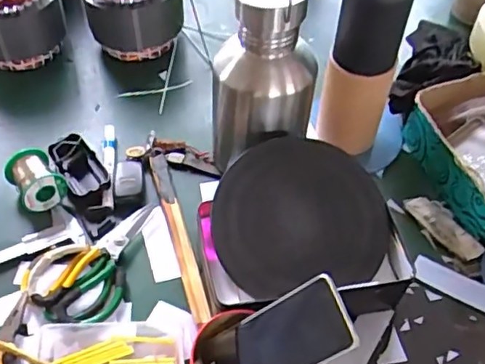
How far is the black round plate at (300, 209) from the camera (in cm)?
65.3
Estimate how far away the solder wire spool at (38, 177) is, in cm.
74.9
